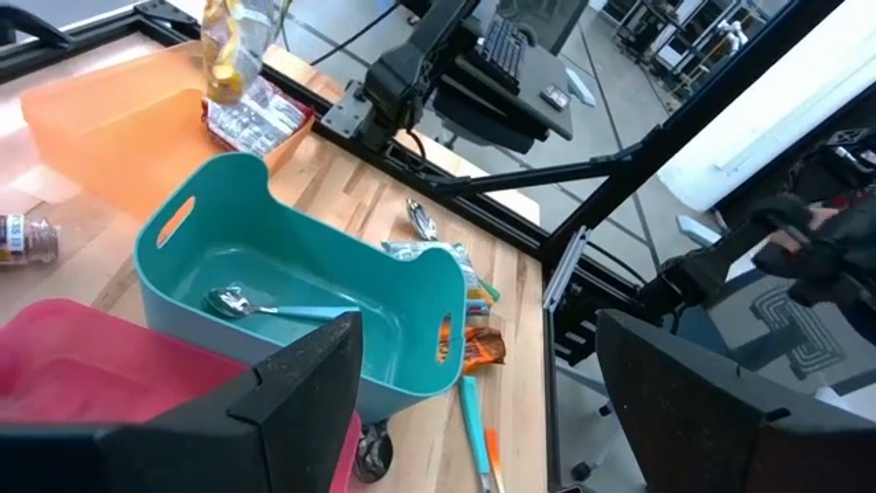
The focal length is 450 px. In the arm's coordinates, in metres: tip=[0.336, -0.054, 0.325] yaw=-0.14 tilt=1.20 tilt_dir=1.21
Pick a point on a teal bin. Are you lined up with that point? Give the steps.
Teal bin: at (241, 240)
Spot straight below the gripper: below the picture
Error right in the picture ≈ -0.079 m
Error up in the picture ≈ 0.289 m
Picture right, in the arm's axes = (cos(yaw), sin(yaw)) = (cos(-0.14), sin(-0.14)) = (0.990, -0.140)
Picture up, in the arm's axes = (-sin(yaw), cos(yaw)) = (0.140, 0.990)
Move = error right × picture right + error up × picture up = -0.079 × (0.990, -0.140) + 0.289 × (0.140, 0.990) = (-0.038, 0.297) m
Goal = tip + move = (0.336, -0.054) + (-0.038, 0.297) = (0.298, 0.243) m
Length of the move = √((-0.038)² + 0.297²) = 0.299 m
Lined up (within 0.02 m)? 0.299 ≥ 0.02, so no
